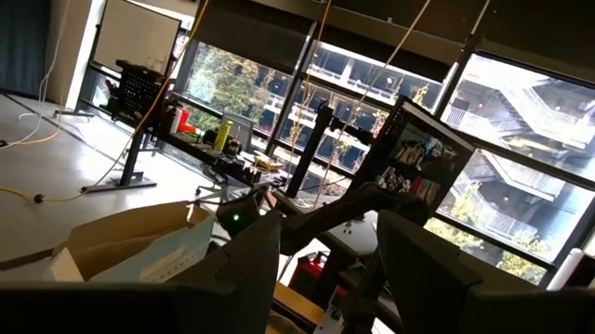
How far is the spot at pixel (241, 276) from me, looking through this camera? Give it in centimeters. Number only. 6.1
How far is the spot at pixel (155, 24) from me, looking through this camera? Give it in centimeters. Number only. 326.6
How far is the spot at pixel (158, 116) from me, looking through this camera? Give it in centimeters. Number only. 216.9
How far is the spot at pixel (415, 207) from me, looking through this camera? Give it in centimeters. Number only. 59.9
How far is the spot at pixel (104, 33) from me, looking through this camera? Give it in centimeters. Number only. 347.8
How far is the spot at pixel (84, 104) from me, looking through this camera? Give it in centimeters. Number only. 375.5
